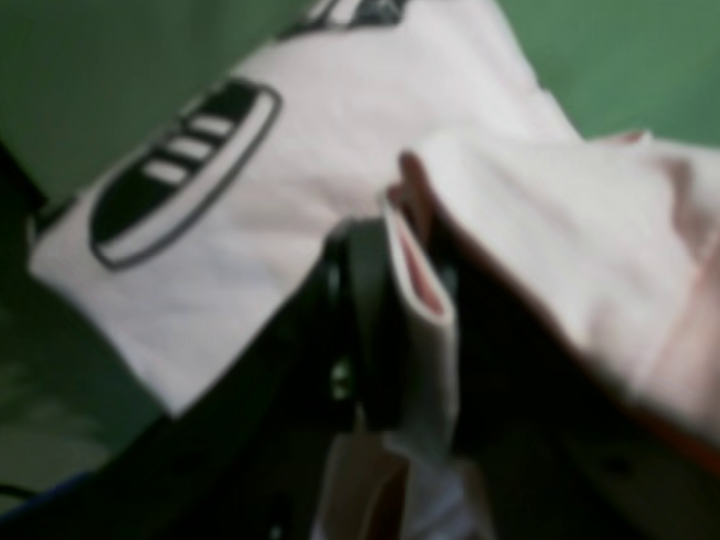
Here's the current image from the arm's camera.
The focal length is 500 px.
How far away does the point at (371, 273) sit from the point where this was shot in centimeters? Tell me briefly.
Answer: Estimated at 9.5 centimetres.
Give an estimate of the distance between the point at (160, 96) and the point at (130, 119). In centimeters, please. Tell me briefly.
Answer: About 1.4 centimetres, straight-line.
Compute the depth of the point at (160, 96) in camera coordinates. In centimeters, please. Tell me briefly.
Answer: I'd estimate 19.7 centimetres.
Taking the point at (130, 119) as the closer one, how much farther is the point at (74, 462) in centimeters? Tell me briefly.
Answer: Something like 75.7 centimetres.
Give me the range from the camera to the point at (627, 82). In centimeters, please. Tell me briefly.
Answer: Its depth is about 19.2 centimetres.
